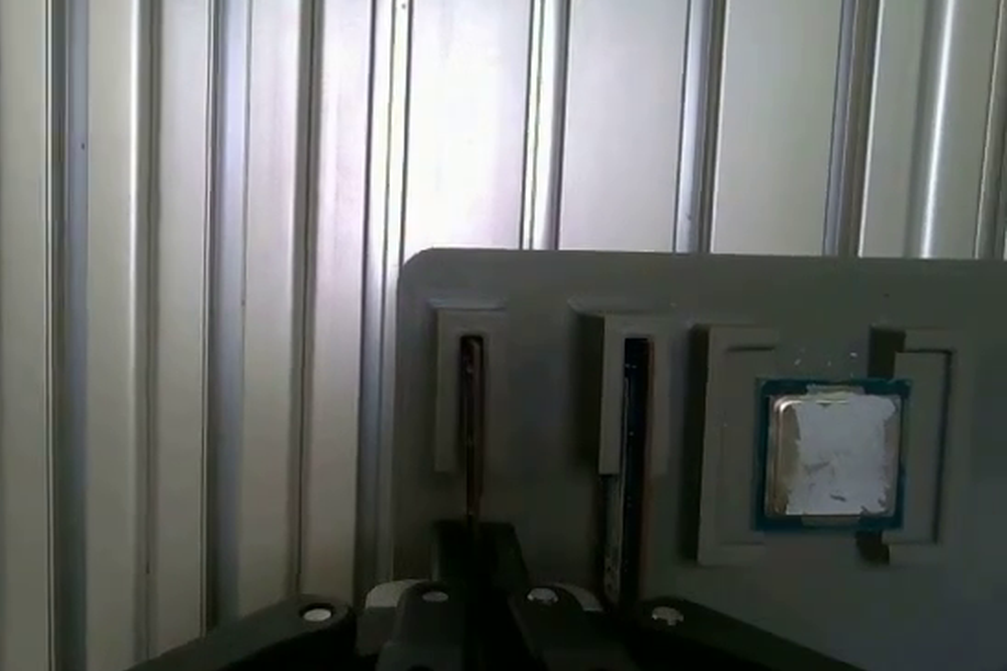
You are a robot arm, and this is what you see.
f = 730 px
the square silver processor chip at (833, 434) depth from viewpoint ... 0.168 m
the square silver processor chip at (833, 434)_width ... 0.032 m
